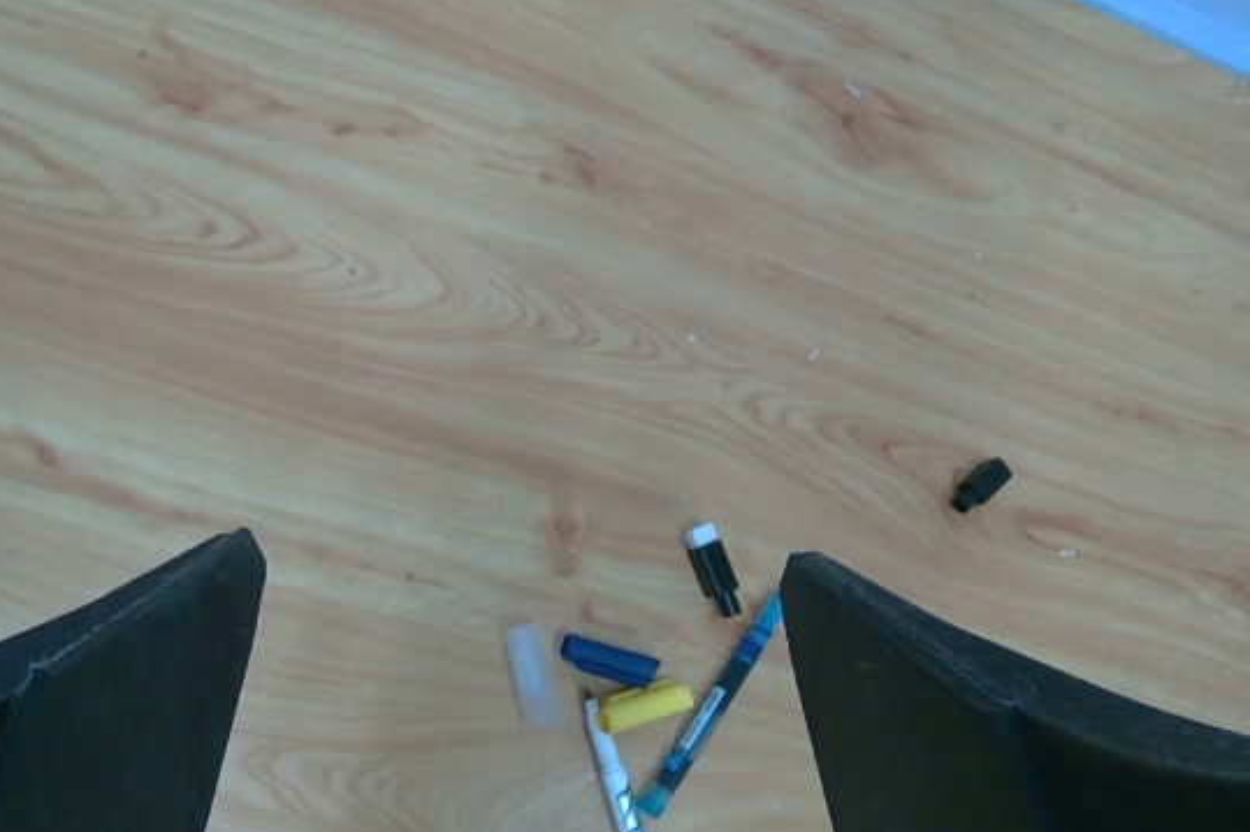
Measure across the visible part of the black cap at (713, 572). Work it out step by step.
Real size ≈ 4.3 cm
Opposite edges: (695, 525), (731, 618)
Apparent size = √((731 − 695)² + (618 − 525)²) = 100 px
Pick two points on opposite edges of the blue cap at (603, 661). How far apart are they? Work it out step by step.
Real size ≈ 4.3 cm
Opposite edges: (559, 649), (657, 676)
Apparent size = √((657 − 559)² + (676 − 649)²) = 102 px
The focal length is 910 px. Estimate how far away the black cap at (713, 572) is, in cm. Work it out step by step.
Depth = focal length × real size ÷ apparent size = 910 × 4.3 ÷ 100 = 39.1 cm
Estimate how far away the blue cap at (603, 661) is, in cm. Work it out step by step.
Depth = focal length × real size ÷ apparent size = 910 × 4.3 ÷ 102 = 38.4 cm
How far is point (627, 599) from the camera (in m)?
0.39
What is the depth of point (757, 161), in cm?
46.5
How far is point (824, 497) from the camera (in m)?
0.43
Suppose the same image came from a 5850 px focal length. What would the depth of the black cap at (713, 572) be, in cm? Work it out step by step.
Depth = focal length × real size ÷ apparent size = 5850 × 4.3 ÷ 100 = 251.6 cm
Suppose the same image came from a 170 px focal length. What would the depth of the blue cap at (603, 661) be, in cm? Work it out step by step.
Depth = focal length × real size ÷ apparent size = 170 × 4.3 ÷ 102 = 7.2 cm
